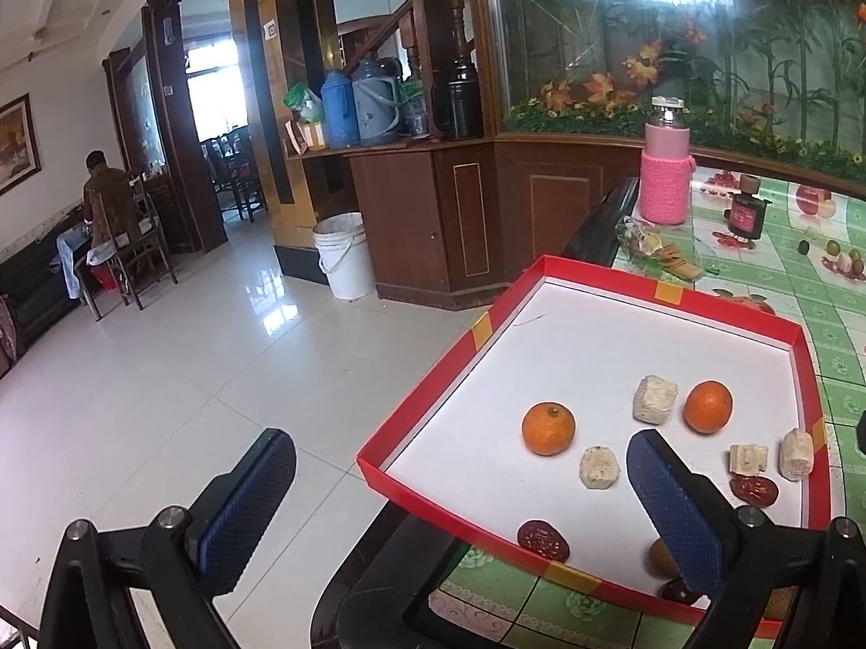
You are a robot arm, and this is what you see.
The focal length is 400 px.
[request] camera frame: the location of the red-rimmed white tray located at (574, 335) relative to the orange located at (549, 425), as left/right, up/down, forward/back distances? I need it in cm.
[reply] right: 4.3 centimeters, up: 4.4 centimeters and forward: 10.3 centimeters
[request] Does the orange located at (549, 425) have a width smaller than 7 centimeters?
[reply] yes
